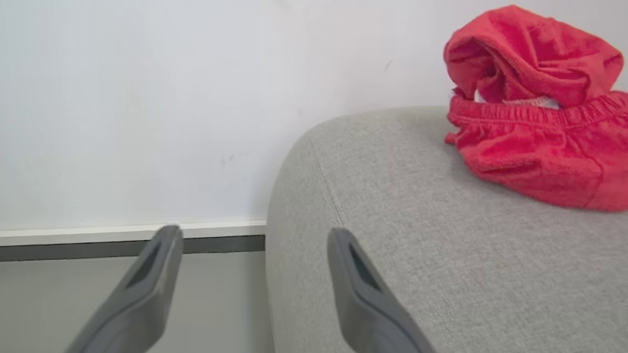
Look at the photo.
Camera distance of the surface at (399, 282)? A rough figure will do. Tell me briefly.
Looking through the camera, the surface at (399, 282) is about 0.24 metres away.
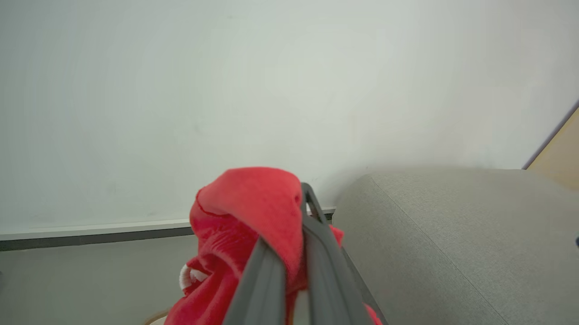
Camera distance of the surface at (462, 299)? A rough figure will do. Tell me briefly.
Looking through the camera, the surface at (462, 299) is about 0.39 metres away.
